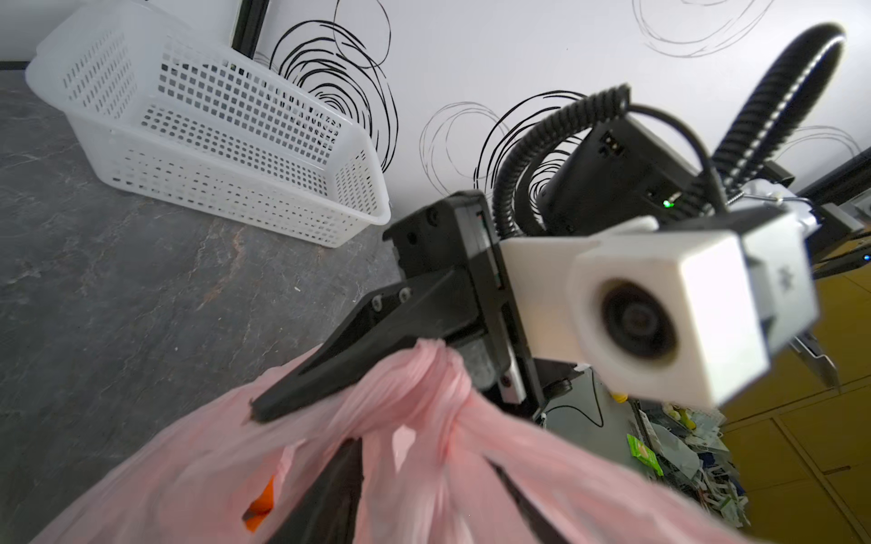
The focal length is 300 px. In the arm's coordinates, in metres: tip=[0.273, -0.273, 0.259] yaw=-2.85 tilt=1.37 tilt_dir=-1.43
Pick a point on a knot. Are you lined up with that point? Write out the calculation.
Knot: at (424, 376)
Going straight down, the gripper lands: below the picture
Error right in the picture ≈ -0.011 m
Error up in the picture ≈ 0.014 m
Picture right, in the arm's axes = (cos(yaw), sin(yaw)) = (cos(-2.85), sin(-2.85)) = (-0.958, -0.287)
Picture up, in the arm's axes = (-sin(yaw), cos(yaw)) = (0.287, -0.958)
Move = error right * picture right + error up * picture up = -0.011 * (-0.958, -0.287) + 0.014 * (0.287, -0.958) = (0.015, -0.010) m
Goal = tip + move = (0.273, -0.273) + (0.015, -0.010) = (0.288, -0.283) m
Distance to move = sqrt(0.015^2 + (-0.010)^2) = 0.018 m
Lined up (within 0.02 m)? 0.018 < 0.02, so yes
